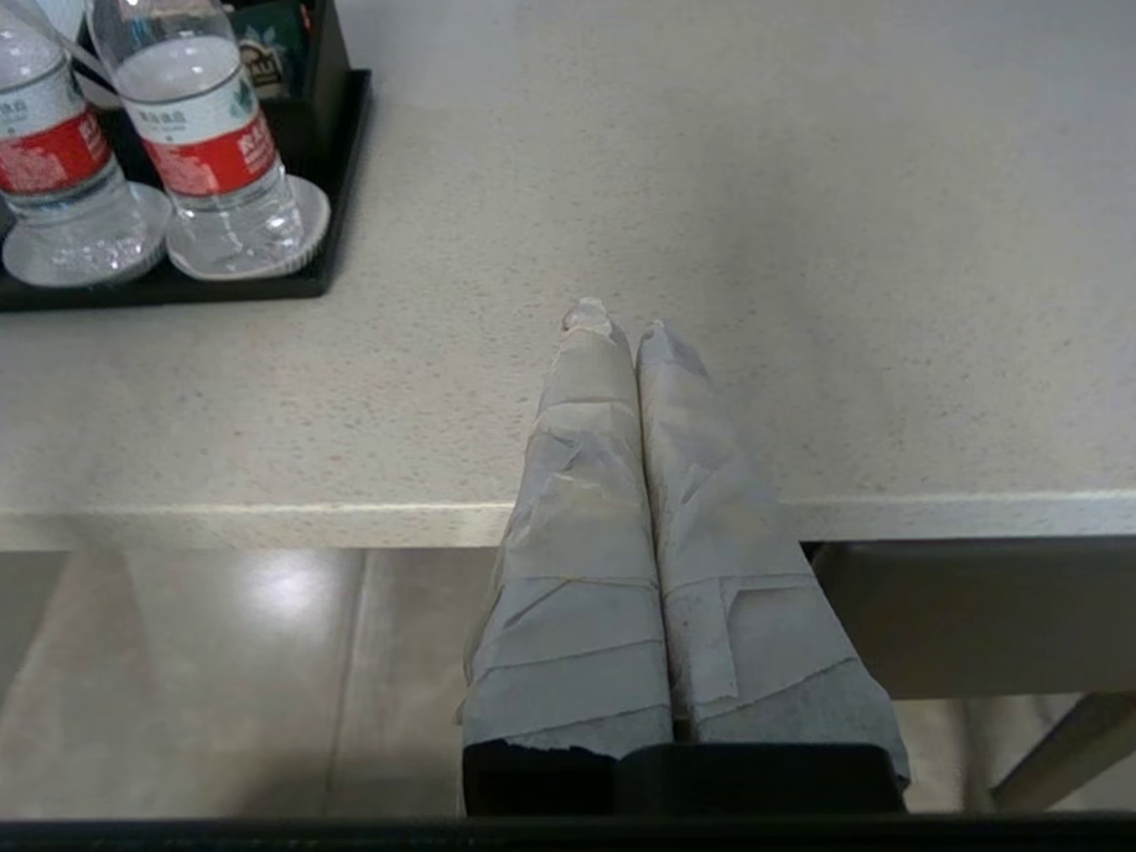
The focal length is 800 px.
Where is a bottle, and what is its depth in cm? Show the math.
Location: (160, 30)
Edges: (139, 134), (252, 93)
Size in pixels = sqrt((252 - 139)^2 + (134 - 93)^2) = 120 px
Real size: about 6.1 cm
Depth = focal length * real size / size in pixels = 800 * 6.1 / 120 = 40.7 cm
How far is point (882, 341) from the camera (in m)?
0.454
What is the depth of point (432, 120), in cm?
60.8
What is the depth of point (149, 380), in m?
0.450
